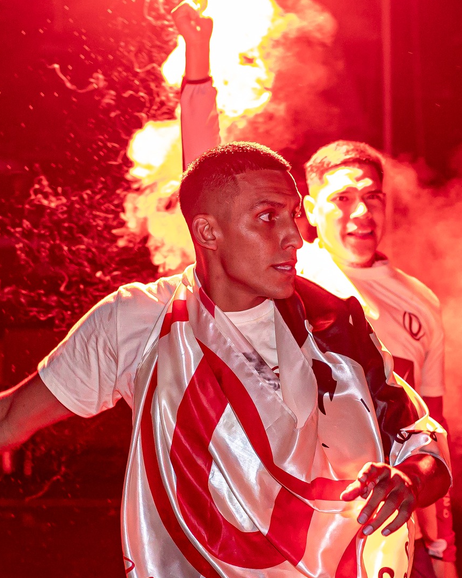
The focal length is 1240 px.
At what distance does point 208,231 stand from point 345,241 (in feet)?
4.13

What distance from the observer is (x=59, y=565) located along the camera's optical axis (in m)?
8.87

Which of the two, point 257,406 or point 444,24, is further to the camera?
point 444,24

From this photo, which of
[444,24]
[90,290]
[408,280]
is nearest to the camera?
[408,280]

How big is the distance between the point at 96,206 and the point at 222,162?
355 inches

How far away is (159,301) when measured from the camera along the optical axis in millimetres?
3024

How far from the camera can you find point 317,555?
2.80m

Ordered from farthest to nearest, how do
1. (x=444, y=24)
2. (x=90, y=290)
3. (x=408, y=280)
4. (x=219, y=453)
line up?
(x=444, y=24) > (x=90, y=290) > (x=408, y=280) > (x=219, y=453)

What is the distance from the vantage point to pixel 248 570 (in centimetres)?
277

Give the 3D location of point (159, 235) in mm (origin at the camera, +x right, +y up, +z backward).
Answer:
(-269, 199, -4647)

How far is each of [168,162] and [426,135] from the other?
1360cm

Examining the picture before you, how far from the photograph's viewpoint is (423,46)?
17861mm

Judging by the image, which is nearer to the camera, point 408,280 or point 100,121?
point 408,280

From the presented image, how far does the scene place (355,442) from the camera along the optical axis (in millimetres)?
2894

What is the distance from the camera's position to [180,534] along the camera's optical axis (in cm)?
281

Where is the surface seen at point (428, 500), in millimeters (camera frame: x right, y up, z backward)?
(434, -465, -2714)

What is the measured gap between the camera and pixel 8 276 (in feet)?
52.4

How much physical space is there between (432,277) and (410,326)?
2.38 metres

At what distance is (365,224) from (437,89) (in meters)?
14.1

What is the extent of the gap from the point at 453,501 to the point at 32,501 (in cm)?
406

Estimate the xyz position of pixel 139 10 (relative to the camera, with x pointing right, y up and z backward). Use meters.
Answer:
(-0.93, 2.82, -12.78)

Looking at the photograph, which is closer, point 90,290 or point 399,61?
point 90,290

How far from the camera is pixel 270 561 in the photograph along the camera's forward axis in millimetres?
2780
